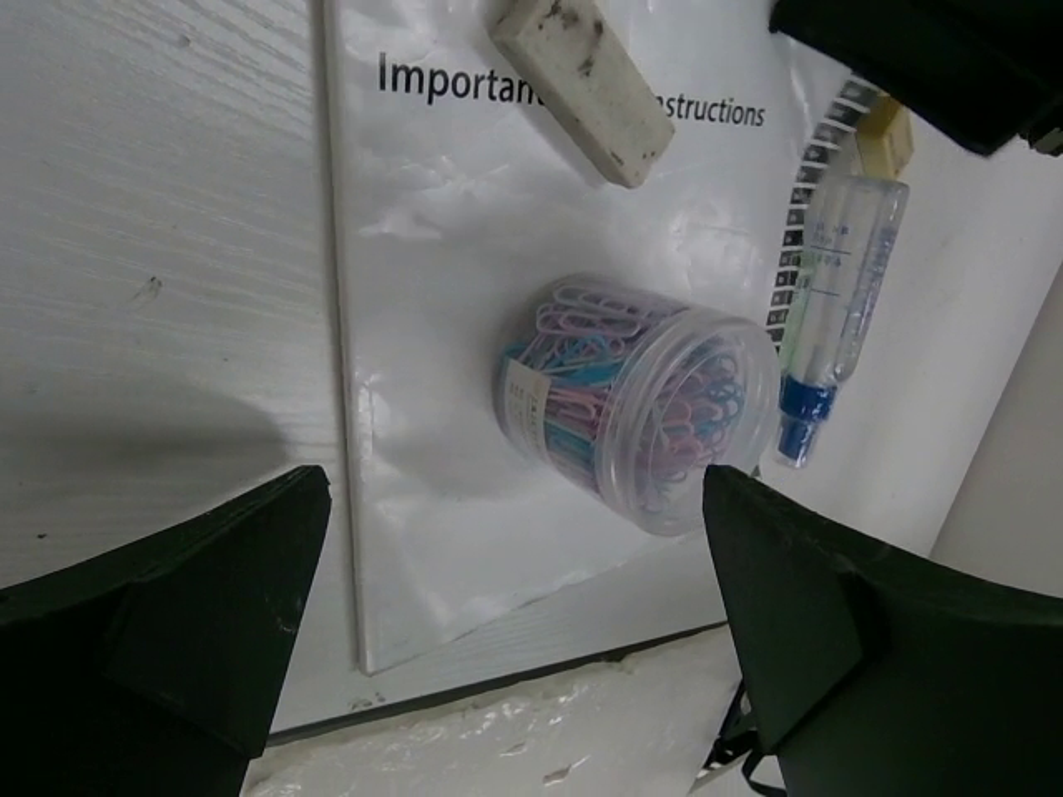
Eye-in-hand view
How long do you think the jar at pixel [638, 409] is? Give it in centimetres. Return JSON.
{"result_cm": 7.7}
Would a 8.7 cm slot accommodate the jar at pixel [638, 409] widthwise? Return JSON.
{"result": true}
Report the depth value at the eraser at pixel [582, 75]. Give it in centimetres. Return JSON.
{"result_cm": 15.5}
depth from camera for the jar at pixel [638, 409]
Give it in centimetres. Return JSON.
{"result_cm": 15.4}
